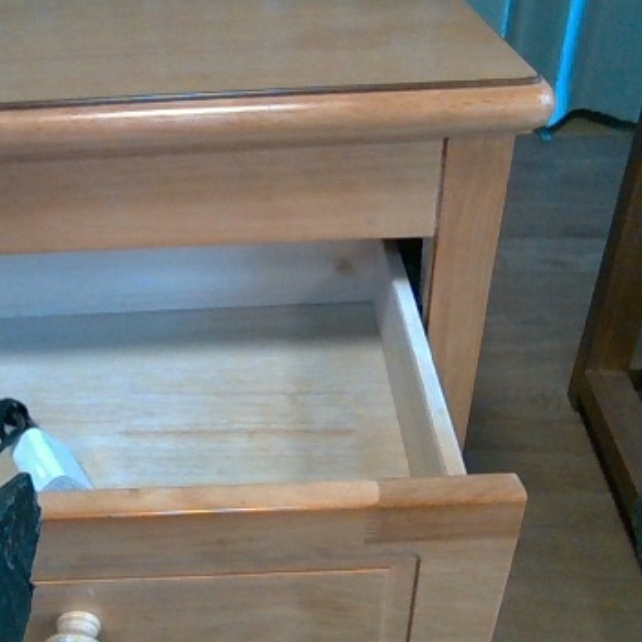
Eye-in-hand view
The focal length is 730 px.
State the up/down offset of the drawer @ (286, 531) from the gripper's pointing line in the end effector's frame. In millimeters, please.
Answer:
140 millimetres down
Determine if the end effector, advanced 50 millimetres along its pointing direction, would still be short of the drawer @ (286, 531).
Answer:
yes
